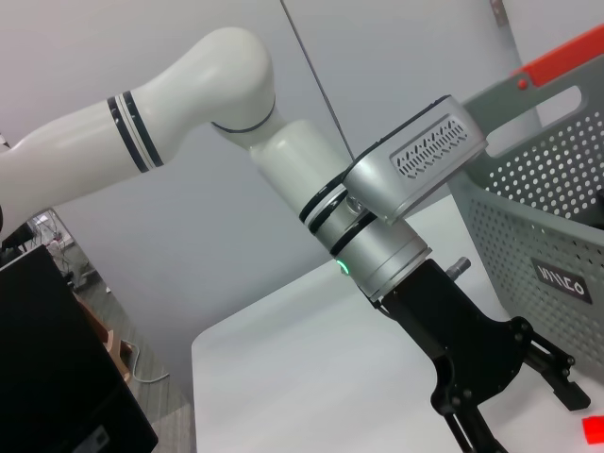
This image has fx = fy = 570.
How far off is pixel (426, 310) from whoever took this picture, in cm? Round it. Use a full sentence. The distance between the lens and pixel (426, 310) is 39 centimeters.
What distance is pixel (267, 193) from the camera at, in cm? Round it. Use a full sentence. Pixel (267, 193) appears at a camera distance of 81 centimeters.
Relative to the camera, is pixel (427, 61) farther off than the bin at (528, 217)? yes
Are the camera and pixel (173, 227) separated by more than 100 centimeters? no
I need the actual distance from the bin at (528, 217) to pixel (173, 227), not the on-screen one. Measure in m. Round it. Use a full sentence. The distance from the bin at (528, 217) to pixel (173, 227) is 0.54 meters.
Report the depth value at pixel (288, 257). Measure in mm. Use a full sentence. The depth of pixel (288, 257) is 842 millimeters.
